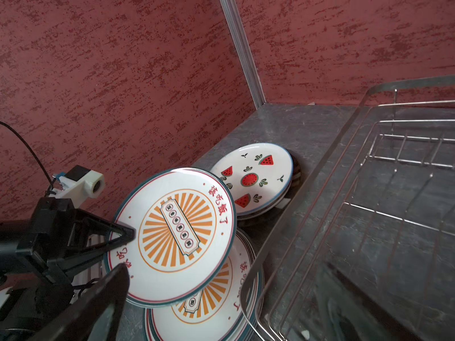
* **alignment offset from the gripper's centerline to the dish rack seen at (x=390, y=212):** 256 mm to the right, 98 mm down.
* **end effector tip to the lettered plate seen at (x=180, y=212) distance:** 196 mm.
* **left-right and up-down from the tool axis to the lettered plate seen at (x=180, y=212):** 55 mm to the left, 96 mm down.
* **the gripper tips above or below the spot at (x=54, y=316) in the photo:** Above.
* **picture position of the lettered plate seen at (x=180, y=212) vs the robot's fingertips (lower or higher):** Higher.
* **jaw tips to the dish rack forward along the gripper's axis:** 159 mm.
